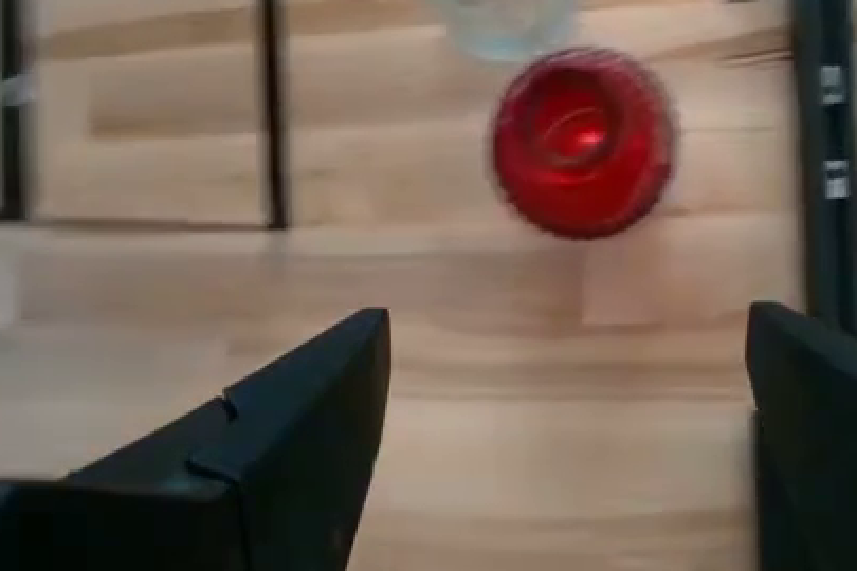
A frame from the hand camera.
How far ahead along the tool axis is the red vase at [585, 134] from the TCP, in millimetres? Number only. 80
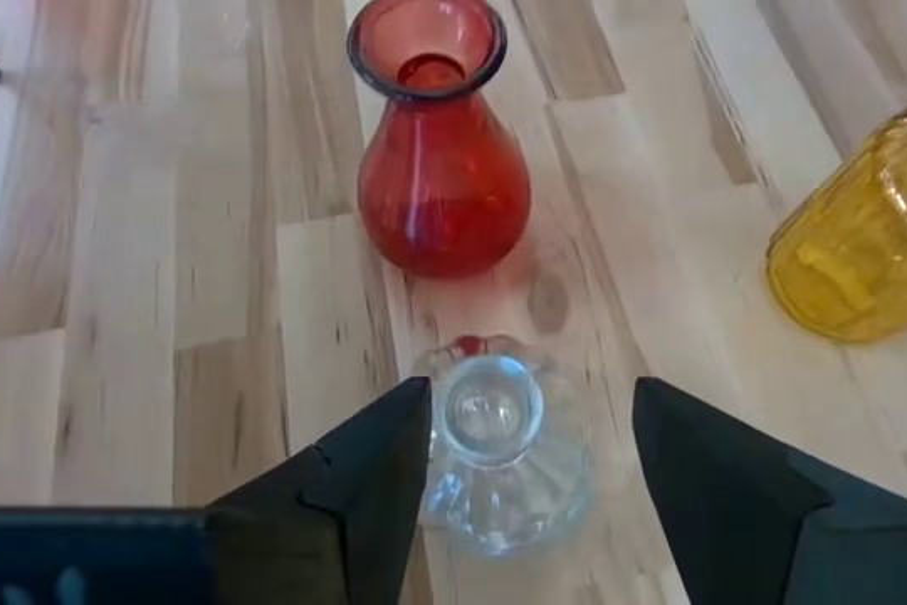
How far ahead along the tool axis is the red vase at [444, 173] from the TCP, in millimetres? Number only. 84
